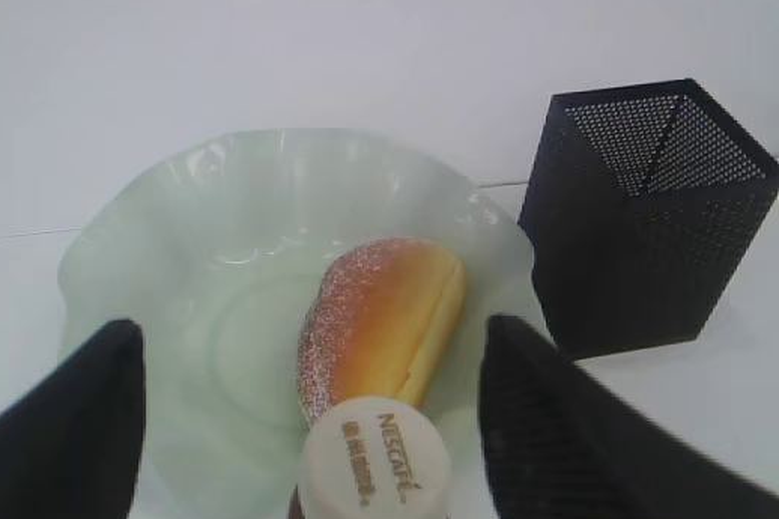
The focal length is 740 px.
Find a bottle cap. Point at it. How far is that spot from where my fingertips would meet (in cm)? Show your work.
Where the fingertips would meet: at (313, 370), depth ≈ 12.0 cm
Bottle cap: at (378, 462), depth ≈ 15.3 cm
Forward = object depth - fingertip depth = 15.3 - 12.0 = 3.3 cm
Right of the fingertips ≈ 1.4 cm
Down from the fingertips ≈ 2.7 cm
Straight-line distance = √(forward² + right² + down²) = √(3.3² + 1.4² + 2.7²) = 4.5 cm
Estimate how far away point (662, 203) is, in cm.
29.8
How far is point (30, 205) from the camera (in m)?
0.450
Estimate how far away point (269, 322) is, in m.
0.381
